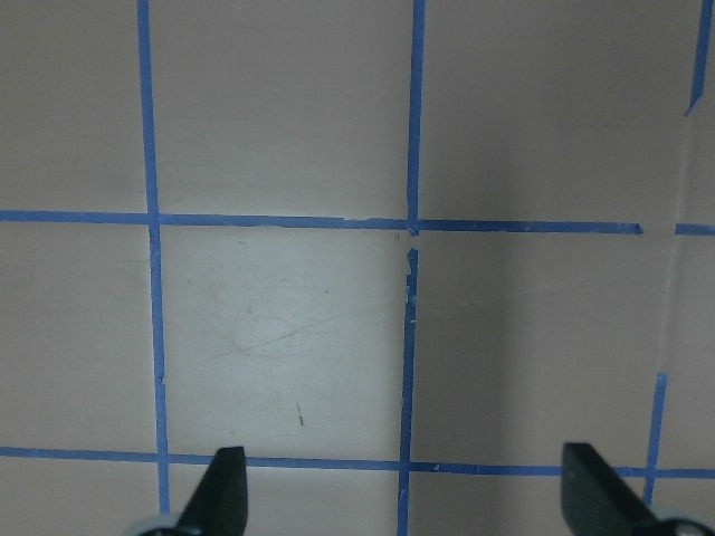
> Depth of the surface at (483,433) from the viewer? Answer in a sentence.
The surface at (483,433) sits 50.2 cm from the camera.
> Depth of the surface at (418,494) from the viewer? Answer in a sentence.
The surface at (418,494) sits 51.5 cm from the camera.
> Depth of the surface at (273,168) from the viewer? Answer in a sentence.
The surface at (273,168) sits 46.7 cm from the camera.
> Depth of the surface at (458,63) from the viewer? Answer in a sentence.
The surface at (458,63) sits 44.8 cm from the camera.
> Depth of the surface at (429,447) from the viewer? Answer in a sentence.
The surface at (429,447) sits 50.6 cm from the camera.
